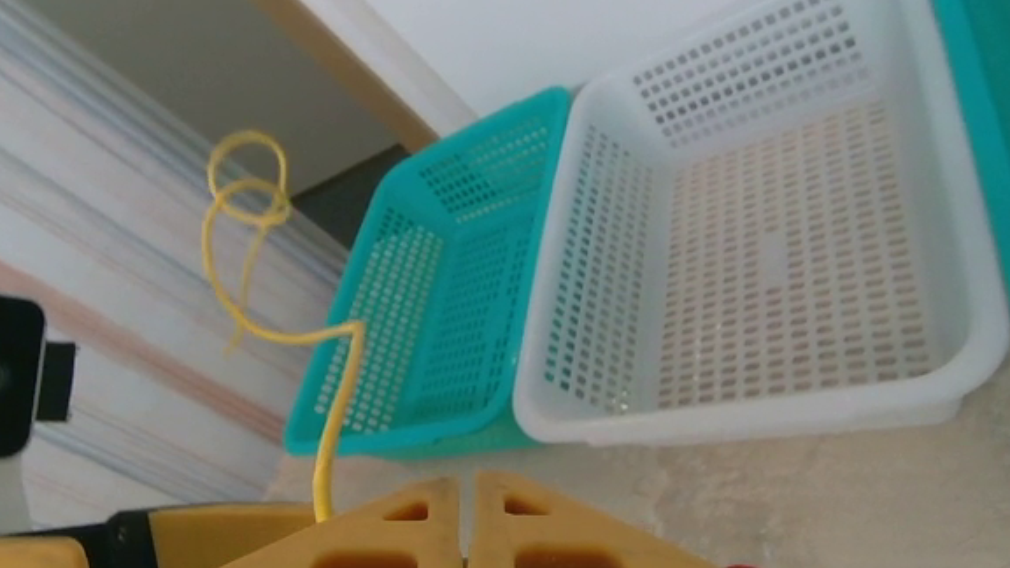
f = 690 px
(1) Wider than 10 centimeters? I mean the white basket near (767,258). Return a boolean.
Solution: true
(2) Which is nearer to us in this shot, the white basket near (767,258) or the teal basket near (439,272)?
Solution: the white basket
(3) Estimate, in the real 3D scene, the distance from the white basket near (767,258) to the teal basket near (439,272). I need it in cm.
Solution: 37.4 centimeters
